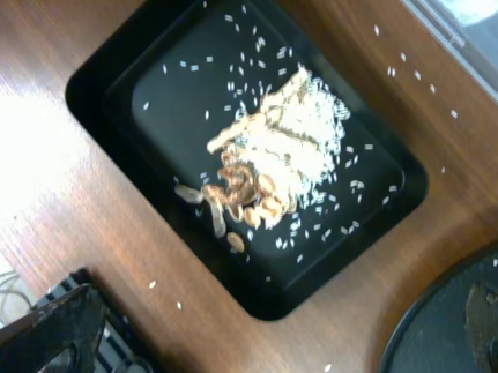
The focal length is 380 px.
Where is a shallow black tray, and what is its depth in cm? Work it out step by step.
Pixel: (139, 105)
Endpoints: (134, 15), (352, 258)
Apparent size = sqrt((352 - 134)**2 + (258 - 15)**2) = 326 px
Actual size ~ 27.4 cm
Distance = focal length * actual size / apparent size = 380 * 27.4 / 326 = 31.9 cm
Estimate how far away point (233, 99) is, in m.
0.340
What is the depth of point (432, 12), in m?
0.316
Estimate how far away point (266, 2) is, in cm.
31.1
